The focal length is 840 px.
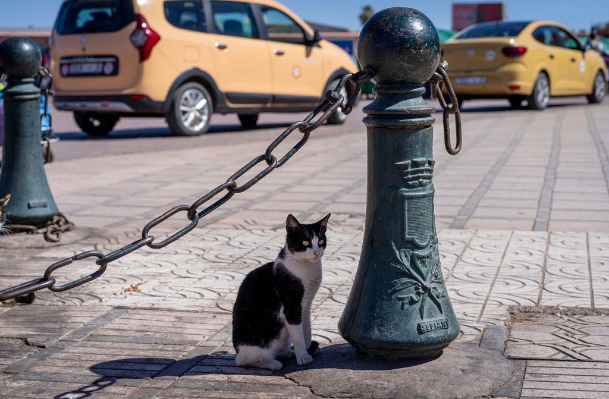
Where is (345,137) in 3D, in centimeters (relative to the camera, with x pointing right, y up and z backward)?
(64, 96, -1297)

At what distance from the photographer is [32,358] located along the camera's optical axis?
141 inches

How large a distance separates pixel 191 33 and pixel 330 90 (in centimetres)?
1019

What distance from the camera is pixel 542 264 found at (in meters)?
5.04

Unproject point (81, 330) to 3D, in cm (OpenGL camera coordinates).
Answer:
(-105, -62, -395)

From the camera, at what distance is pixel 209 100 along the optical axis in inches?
522

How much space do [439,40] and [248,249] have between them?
270 cm

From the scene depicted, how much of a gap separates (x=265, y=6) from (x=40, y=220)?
9079 millimetres

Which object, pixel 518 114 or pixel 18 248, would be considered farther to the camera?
pixel 518 114

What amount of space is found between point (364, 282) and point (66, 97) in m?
10.4

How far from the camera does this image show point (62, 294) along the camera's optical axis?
467cm

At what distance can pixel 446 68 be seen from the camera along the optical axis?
3545 mm

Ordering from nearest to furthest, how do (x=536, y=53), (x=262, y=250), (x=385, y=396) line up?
(x=385, y=396) < (x=262, y=250) < (x=536, y=53)

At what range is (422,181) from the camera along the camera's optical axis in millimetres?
3266

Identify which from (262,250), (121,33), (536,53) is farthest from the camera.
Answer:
(536,53)

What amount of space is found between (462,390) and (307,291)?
2.43 feet

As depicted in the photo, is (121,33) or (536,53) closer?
(121,33)

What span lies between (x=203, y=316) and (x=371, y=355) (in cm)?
111

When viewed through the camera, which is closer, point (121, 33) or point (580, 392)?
point (580, 392)

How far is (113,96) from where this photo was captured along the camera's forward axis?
40.5 ft

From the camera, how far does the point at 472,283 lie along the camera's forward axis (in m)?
4.65

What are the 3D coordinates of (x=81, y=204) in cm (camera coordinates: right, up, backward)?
(-193, -5, -727)

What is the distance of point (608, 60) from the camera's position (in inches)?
1202
